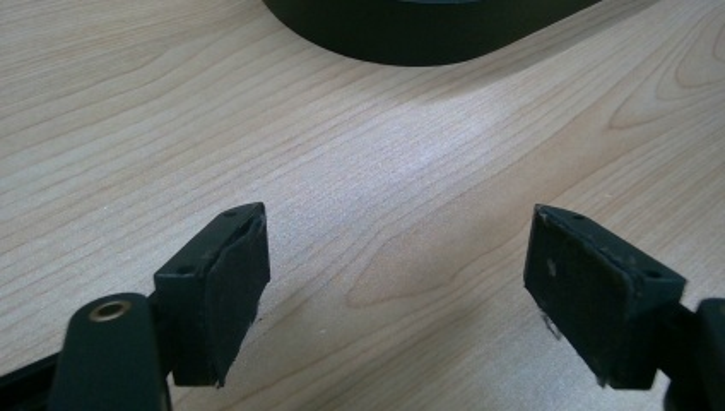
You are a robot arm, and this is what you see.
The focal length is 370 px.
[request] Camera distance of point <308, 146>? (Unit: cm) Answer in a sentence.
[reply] The distance between the camera and point <308, 146> comes out to 13.7 centimetres.
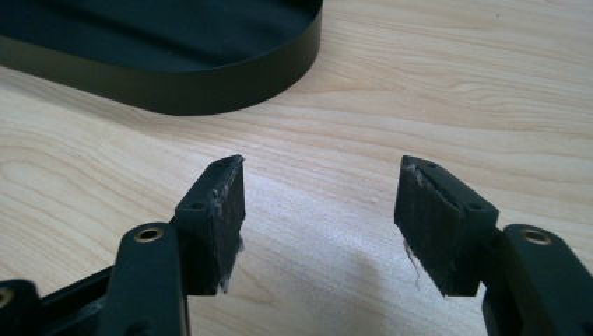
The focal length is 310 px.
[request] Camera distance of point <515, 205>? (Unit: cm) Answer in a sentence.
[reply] The distance between the camera and point <515, 205> comes out to 13.6 centimetres.
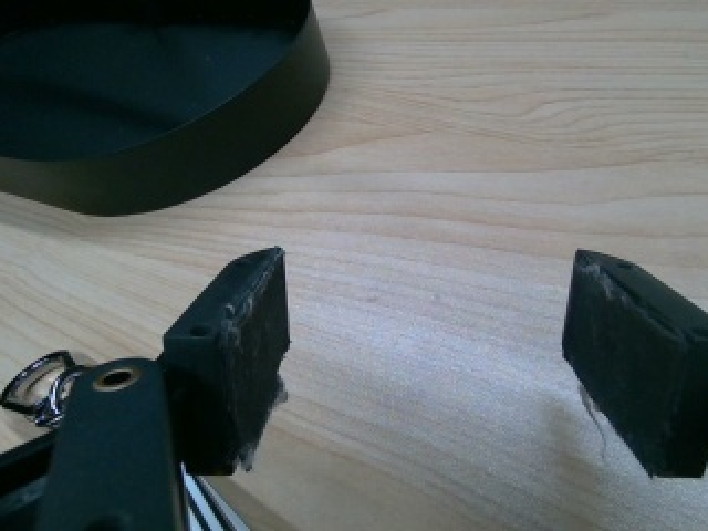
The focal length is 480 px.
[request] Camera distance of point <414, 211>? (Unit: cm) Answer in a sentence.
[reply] The distance between the camera and point <414, 211> comes out to 16.4 centimetres.
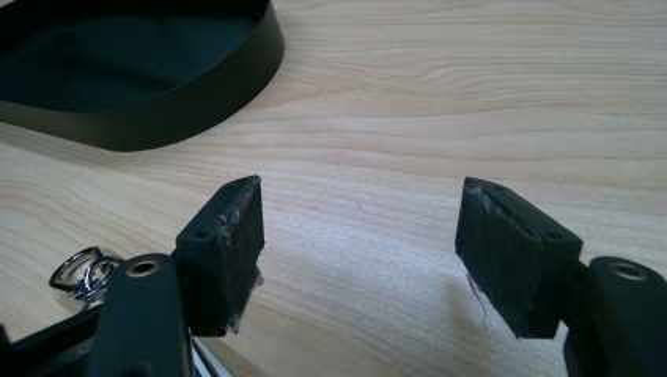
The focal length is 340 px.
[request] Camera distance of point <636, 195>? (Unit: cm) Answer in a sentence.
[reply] The distance between the camera and point <636, 195> comes out to 12.3 centimetres.
